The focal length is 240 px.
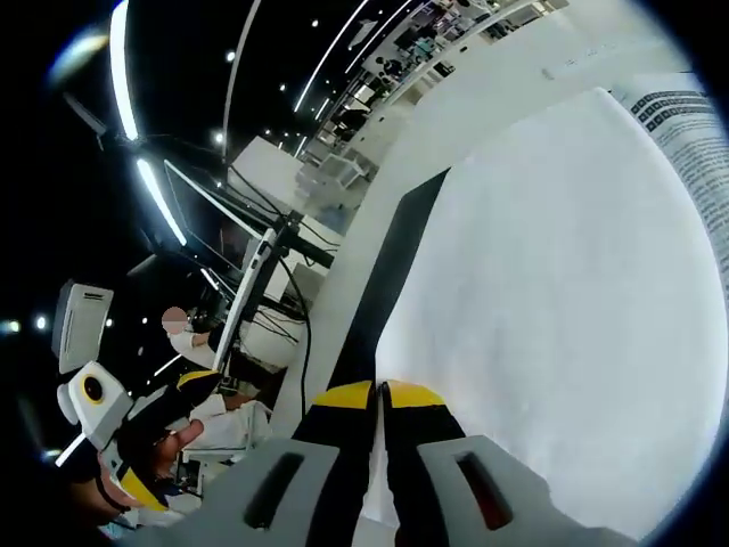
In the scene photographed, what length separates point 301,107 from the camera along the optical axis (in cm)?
386.3

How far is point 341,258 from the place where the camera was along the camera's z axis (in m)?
0.425

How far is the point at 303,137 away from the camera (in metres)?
4.165

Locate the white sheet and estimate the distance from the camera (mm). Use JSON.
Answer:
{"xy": [547, 309], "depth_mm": 89}

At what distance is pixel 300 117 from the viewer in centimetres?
397.0

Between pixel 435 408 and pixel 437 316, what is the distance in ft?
0.250

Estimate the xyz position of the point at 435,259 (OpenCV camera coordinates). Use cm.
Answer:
(4.9, -1.5, 18.5)

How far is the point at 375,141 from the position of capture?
7.669 feet

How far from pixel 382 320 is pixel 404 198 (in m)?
0.180

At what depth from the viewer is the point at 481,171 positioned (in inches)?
7.40

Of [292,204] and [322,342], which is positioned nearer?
[322,342]

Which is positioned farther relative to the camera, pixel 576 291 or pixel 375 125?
pixel 375 125

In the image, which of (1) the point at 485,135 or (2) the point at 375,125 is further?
(2) the point at 375,125

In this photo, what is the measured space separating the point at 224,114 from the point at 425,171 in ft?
12.824

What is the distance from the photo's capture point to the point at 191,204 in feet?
1.138

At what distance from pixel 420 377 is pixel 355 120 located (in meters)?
4.817

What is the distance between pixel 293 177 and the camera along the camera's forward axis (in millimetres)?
3916

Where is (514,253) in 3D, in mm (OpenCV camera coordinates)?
(81, -15, 121)
